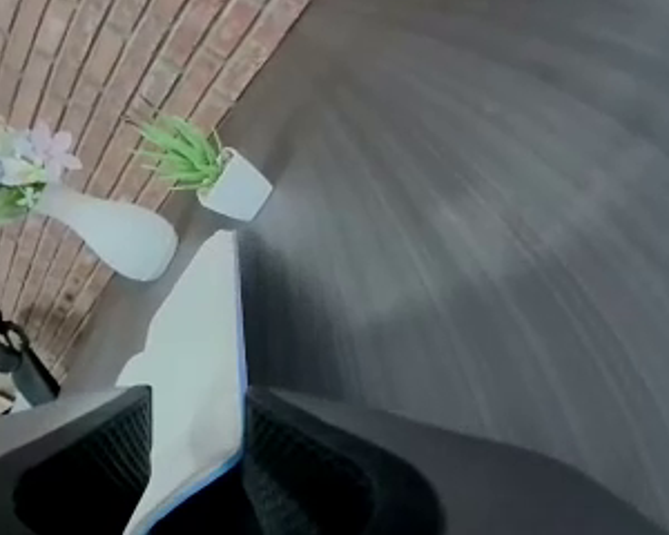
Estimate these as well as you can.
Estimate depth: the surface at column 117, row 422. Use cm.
approx. 7.0 cm
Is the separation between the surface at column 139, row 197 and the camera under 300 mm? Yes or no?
no
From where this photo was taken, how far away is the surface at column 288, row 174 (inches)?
approx. 10.8 in
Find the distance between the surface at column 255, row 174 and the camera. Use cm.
approx. 26.5 cm
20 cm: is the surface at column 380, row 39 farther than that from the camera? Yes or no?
yes
